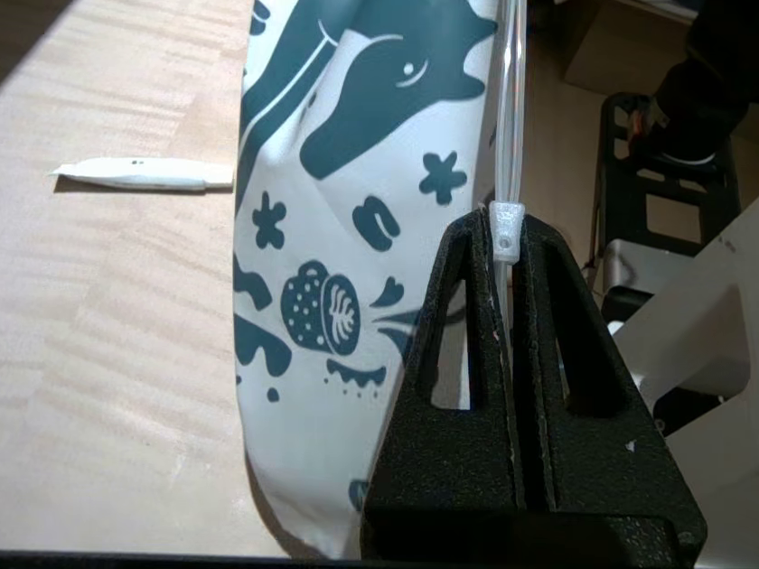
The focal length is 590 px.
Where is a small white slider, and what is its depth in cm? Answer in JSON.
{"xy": [508, 231], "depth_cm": 11.4}
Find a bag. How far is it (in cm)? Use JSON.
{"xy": [342, 190], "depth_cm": 14.5}
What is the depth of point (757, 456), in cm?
26.9
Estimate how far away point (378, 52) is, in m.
0.14
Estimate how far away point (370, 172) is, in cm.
14.2
